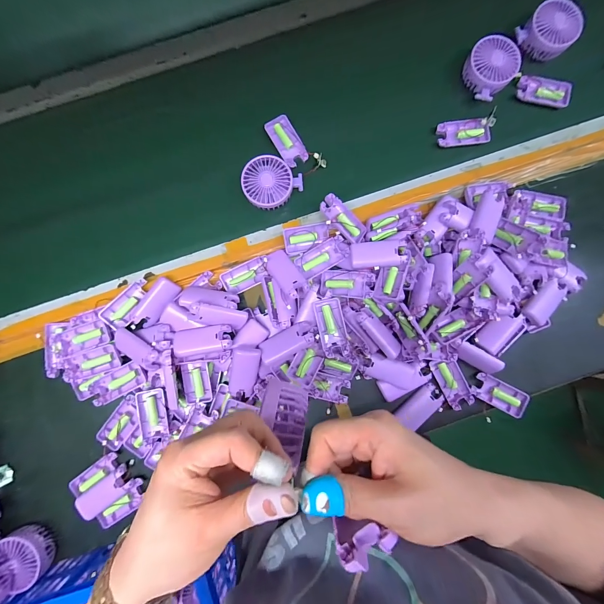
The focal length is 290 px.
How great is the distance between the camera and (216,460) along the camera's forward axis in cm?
17.8

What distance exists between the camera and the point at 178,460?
0.587 ft

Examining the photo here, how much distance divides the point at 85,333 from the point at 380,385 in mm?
519

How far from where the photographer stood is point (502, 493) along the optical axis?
0.186 meters

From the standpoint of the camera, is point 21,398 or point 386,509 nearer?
point 386,509

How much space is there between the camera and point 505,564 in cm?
20.3

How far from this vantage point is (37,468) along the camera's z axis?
53.4 cm

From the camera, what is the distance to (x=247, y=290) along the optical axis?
21.12 inches

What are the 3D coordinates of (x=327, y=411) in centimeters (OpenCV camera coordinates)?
(4.4, 19.0, 51.3)

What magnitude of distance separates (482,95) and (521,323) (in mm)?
408

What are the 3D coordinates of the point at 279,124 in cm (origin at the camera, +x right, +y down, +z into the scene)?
(-4.0, -32.3, 53.7)

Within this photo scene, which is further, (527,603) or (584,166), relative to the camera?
(584,166)

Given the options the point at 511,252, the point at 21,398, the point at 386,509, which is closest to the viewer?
the point at 386,509

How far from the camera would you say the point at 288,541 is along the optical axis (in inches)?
10.50

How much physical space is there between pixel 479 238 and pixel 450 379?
0.245 metres

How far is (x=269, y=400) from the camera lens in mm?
262

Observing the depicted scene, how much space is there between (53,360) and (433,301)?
0.656 m

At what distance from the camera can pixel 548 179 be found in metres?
0.553

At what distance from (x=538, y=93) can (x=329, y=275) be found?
19.77 inches

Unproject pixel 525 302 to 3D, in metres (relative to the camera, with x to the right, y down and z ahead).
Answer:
(0.401, 0.001, 0.530)

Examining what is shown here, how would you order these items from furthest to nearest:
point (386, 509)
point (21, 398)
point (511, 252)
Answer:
point (21, 398), point (511, 252), point (386, 509)

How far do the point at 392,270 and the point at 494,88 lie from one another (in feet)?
1.219

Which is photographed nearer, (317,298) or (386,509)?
(386,509)
